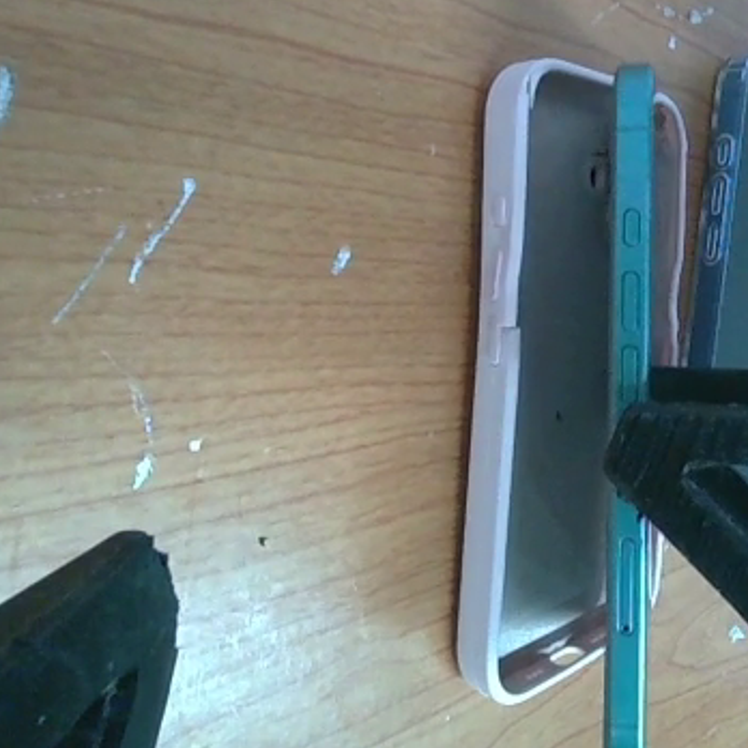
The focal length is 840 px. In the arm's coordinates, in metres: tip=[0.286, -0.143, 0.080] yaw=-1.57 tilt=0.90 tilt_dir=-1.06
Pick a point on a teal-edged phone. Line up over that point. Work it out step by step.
Teal-edged phone: at (635, 84)
Spot straight below the gripper: (172, 469)
Gap right in the picture ≈ 0.084 m
Gap up in the picture ≈ 0.072 m
Picture right, in the arm's axes = (cos(yaw), sin(yaw)) = (cos(-1.57), sin(-1.57)) = (0.001, -1.000)
Picture up, in the arm's axes = (-sin(yaw), cos(yaw)) = (1.000, 0.001)
Move = gap right · picture right + gap up · picture up = 0.084 · (0.001, -1.000) + 0.072 · (1.000, 0.001) = (0.072, -0.084) m
New position = tip + move = (0.286, -0.143) + (0.072, -0.084) = (0.358, -0.227) m
Length of the move = √(0.072² + (-0.084)²) = 0.111 m
Lined up before moving (within 0.02 m)? 0.111 ≥ 0.02, so no
